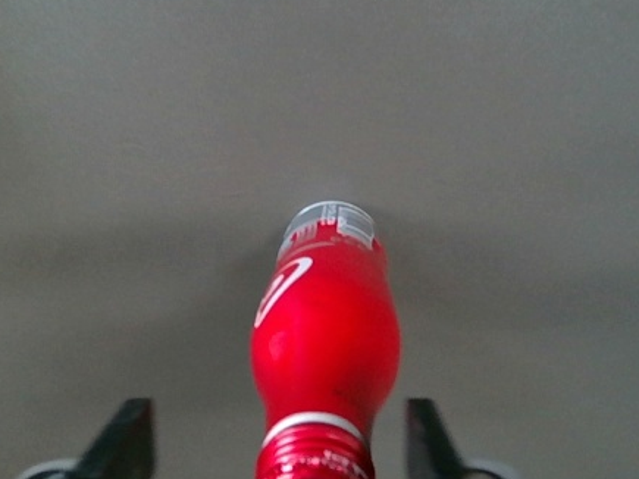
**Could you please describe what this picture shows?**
A red bottle with white markings stands out against a plain grey surface, with the dark fingers of a gripper visible at the bottom edge.

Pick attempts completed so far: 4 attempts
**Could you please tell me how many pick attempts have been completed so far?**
4 pick attempts have been completed so far.

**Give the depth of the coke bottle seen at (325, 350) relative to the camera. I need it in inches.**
6.3 inches.

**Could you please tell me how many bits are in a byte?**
Eight bits

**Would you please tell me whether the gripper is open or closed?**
It is open.

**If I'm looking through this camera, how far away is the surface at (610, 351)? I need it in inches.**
11.9 inches.

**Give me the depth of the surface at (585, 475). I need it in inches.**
12.8 inches.

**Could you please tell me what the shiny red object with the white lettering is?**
It is a bottle.

